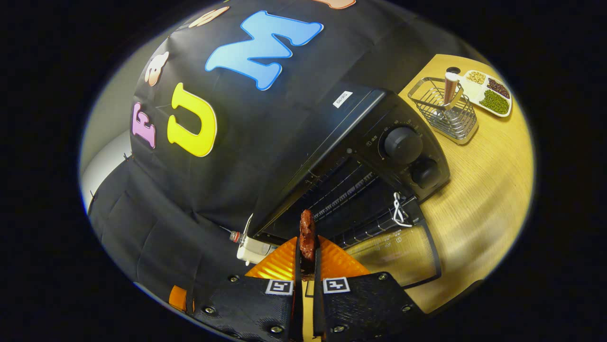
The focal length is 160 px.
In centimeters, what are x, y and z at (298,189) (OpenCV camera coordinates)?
(-0.6, 1.8, 16.1)

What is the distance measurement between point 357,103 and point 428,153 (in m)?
0.10

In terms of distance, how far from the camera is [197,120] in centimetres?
45.5

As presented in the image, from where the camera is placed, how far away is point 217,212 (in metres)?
0.74

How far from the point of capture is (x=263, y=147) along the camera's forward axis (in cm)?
53.2

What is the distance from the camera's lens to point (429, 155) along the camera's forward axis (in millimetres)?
126

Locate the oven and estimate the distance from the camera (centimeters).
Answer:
[360,142], 12.0 centimeters

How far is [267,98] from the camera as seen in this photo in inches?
16.08

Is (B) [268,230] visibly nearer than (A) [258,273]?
No

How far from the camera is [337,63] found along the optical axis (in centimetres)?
31.6

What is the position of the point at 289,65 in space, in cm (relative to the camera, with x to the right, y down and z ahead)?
(-4.4, -35.8, 33.2)

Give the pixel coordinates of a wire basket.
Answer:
(448, 111)

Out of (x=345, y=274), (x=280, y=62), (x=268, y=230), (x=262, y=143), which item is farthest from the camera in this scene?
(x=262, y=143)

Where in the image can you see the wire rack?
[341, 190]

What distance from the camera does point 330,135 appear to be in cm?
14.0

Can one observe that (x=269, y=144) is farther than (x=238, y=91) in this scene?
Yes

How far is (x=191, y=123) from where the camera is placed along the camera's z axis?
0.46 metres

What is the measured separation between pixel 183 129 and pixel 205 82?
0.26 metres

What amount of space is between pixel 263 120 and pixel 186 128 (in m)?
0.37

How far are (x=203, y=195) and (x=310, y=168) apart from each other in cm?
78.5
